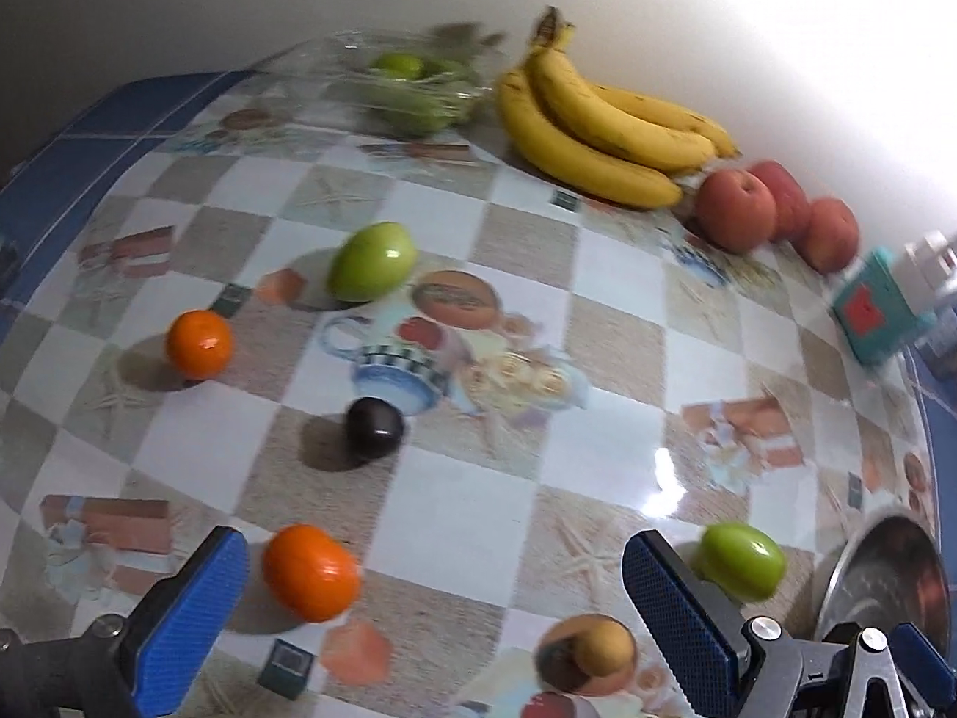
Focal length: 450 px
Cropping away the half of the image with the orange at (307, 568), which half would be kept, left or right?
Right
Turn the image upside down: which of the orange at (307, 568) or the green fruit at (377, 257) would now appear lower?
The green fruit
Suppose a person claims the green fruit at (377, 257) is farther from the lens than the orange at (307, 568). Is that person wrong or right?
Right
